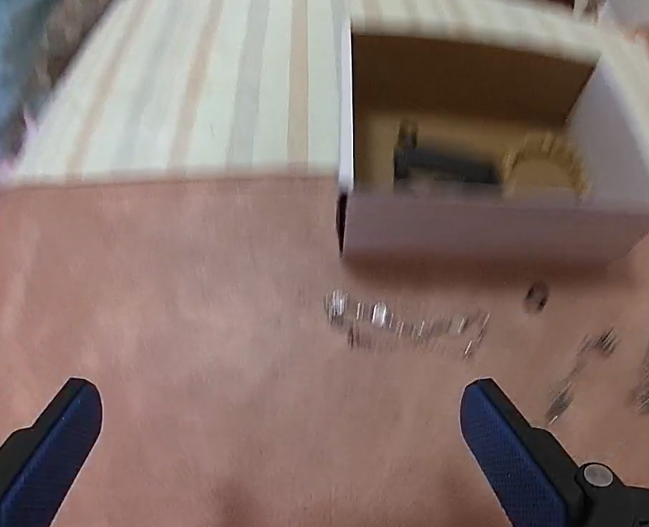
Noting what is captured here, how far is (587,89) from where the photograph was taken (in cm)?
24.8

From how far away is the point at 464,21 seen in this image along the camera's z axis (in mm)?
344

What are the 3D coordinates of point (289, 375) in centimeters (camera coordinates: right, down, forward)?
(-1.7, 5.7, 21.8)

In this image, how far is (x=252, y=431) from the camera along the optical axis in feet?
0.68

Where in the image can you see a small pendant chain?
(579,369)

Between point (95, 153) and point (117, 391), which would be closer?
point (117, 391)

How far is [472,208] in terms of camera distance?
0.620 ft

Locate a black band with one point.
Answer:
(447,162)

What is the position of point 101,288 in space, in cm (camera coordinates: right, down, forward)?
(-13.1, 1.5, 23.6)

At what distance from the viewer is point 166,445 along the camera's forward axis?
7.89 inches

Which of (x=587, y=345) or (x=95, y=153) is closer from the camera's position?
(x=587, y=345)

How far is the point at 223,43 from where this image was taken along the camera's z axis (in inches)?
12.87

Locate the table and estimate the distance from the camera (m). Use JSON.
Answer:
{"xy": [204, 91], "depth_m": 0.302}

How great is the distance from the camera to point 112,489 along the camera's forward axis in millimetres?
188

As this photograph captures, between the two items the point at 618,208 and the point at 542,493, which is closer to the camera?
the point at 542,493

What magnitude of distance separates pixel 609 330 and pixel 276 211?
0.22 meters

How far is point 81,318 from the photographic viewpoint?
0.23 meters

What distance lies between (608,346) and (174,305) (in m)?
0.26

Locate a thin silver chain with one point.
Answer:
[404,325]

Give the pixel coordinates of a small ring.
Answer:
(535,295)

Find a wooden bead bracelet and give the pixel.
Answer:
(547, 162)

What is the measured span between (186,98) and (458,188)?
0.687 ft

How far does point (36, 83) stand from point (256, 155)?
28.0 cm
